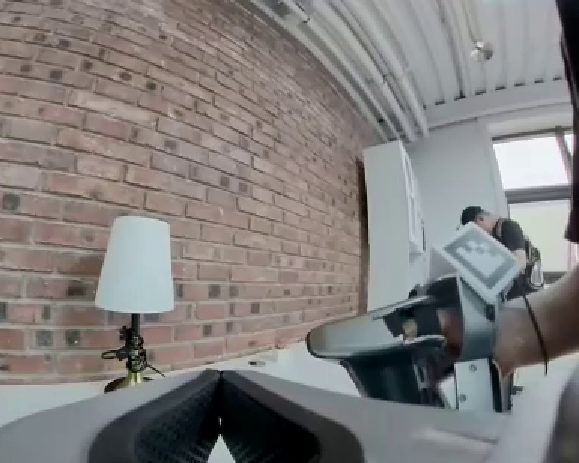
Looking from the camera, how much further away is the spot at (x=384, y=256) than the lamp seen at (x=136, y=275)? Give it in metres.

1.142

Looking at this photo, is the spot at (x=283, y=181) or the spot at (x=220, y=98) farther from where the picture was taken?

spot at (x=283, y=181)

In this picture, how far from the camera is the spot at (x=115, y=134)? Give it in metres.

0.442

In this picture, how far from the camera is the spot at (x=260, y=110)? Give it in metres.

0.908

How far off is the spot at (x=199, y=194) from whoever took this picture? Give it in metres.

0.629

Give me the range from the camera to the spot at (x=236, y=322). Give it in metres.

0.692

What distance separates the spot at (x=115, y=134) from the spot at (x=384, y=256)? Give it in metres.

1.492

